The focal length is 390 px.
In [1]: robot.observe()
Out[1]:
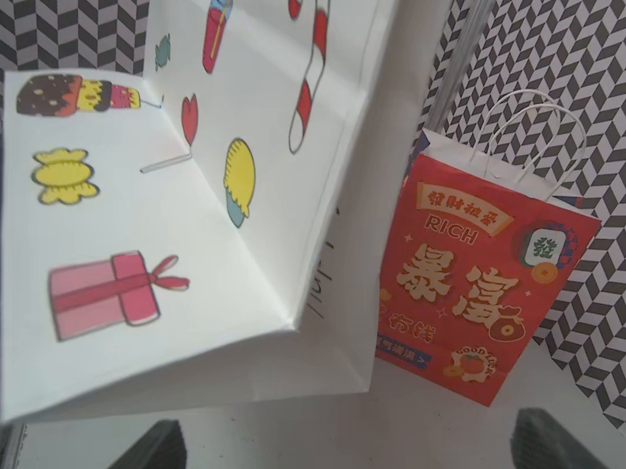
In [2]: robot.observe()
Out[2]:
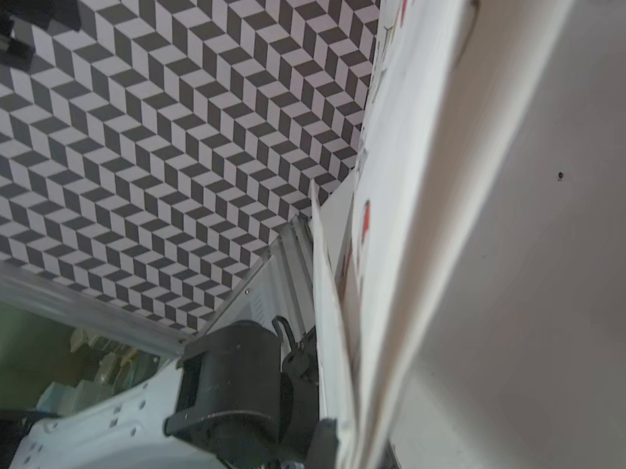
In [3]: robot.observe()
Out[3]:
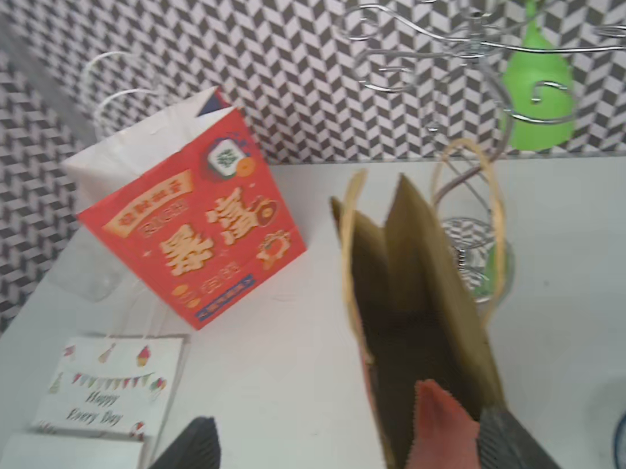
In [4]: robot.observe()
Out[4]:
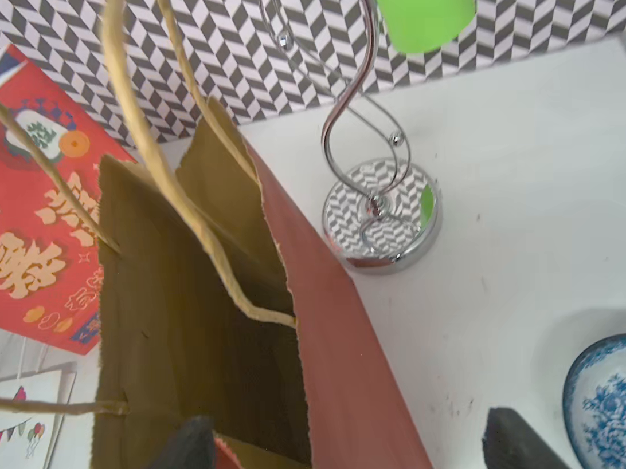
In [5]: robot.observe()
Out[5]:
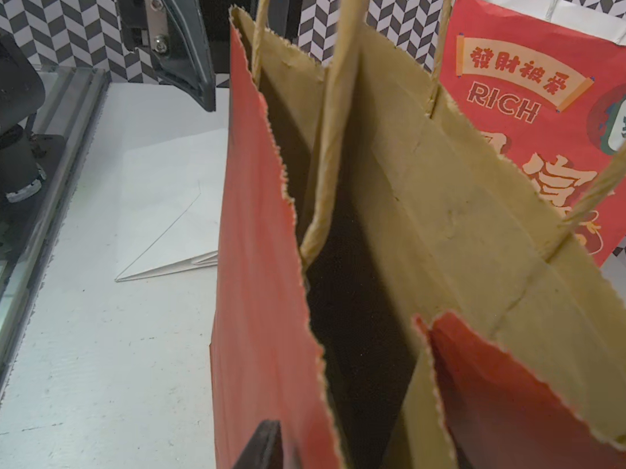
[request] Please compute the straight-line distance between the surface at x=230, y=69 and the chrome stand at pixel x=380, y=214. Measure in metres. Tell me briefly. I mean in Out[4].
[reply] About 0.306m, straight-line.
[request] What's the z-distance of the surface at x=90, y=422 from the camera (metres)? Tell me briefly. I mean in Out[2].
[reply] Close to 0.301m.
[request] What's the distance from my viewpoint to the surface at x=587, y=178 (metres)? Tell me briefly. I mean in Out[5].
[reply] The surface at x=587, y=178 sits about 0.320m away.
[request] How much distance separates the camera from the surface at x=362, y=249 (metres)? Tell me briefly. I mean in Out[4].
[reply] About 0.430m.
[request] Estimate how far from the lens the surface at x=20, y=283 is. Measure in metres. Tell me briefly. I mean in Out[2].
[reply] Depth: 0.529m.
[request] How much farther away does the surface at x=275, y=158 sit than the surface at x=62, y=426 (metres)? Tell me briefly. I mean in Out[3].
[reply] 0.212m more distance.
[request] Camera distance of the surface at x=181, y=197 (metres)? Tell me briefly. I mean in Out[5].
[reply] Depth: 0.463m.
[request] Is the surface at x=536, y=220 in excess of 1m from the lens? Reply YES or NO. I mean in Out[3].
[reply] NO
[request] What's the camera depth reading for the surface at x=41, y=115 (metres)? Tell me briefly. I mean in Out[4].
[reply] The depth is 0.371m.
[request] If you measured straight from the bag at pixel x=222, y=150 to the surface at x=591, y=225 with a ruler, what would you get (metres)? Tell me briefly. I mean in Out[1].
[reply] Around 0.391m, point to point.
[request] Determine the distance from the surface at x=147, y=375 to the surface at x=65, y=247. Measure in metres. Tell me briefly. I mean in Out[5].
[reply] ~0.162m
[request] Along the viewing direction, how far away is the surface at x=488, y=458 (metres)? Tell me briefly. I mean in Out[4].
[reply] That's 0.098m.
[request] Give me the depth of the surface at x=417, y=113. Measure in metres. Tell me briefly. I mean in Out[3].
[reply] I'd say 0.620m.
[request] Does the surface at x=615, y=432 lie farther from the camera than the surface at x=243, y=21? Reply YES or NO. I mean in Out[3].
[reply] NO
